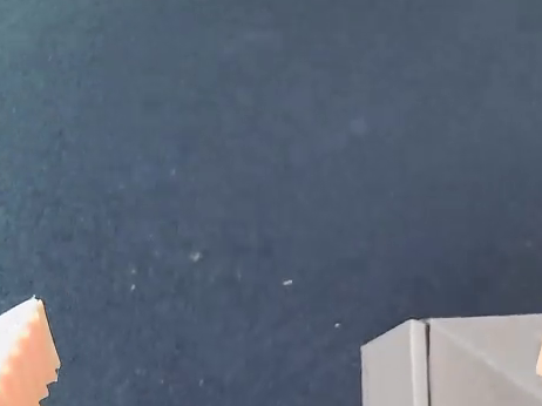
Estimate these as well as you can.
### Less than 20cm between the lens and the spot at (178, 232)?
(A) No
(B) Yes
A

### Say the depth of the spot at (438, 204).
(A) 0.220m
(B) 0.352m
B

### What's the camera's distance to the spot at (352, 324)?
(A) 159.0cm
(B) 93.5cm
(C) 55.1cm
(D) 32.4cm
D

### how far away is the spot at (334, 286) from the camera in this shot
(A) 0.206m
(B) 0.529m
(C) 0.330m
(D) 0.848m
C

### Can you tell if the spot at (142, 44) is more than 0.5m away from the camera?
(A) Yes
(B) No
B

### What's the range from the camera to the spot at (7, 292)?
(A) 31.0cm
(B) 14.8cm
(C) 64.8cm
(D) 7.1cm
A

